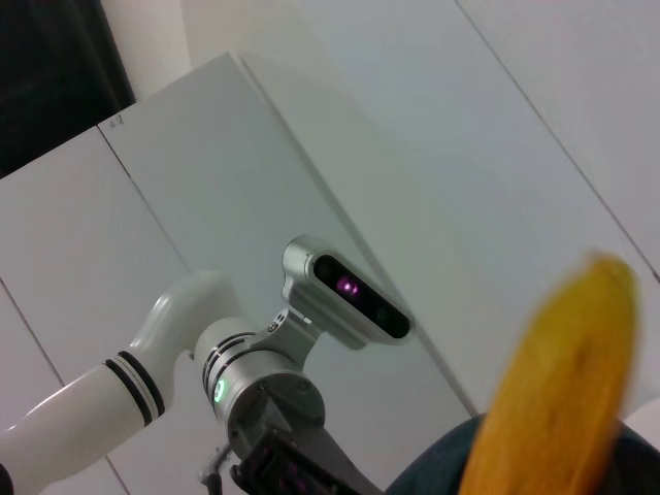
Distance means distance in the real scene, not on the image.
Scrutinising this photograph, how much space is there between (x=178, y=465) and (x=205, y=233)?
534 millimetres

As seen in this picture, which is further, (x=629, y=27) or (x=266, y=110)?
(x=266, y=110)

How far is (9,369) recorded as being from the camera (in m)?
1.430

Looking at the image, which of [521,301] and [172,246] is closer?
[521,301]

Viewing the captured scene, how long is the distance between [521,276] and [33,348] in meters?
1.114

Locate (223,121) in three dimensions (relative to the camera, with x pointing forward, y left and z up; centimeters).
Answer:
(149.7, 27.1, 30.9)

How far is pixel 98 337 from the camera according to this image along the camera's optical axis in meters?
1.446

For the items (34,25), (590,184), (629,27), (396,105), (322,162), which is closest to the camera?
(629,27)

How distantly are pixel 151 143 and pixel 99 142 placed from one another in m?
0.120

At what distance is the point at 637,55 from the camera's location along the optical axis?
53.2cm

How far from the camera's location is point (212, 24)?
150.7cm

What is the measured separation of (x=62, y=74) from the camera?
3.286m

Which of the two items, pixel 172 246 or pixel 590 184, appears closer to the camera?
pixel 590 184

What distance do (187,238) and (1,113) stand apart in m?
2.539

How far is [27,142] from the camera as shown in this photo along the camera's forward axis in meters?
3.618

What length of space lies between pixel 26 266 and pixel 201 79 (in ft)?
1.958

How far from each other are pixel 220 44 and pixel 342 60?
64.7cm

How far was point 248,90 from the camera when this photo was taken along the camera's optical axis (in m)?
1.506

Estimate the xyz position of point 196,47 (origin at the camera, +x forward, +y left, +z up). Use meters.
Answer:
(1.759, 0.392, 0.566)

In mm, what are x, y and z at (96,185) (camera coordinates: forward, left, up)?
(1478, 565, 153)

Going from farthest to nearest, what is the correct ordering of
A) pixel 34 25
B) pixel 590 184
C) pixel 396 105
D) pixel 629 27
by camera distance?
1. pixel 34 25
2. pixel 396 105
3. pixel 590 184
4. pixel 629 27

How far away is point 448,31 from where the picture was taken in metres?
0.737

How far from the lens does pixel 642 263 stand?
671mm
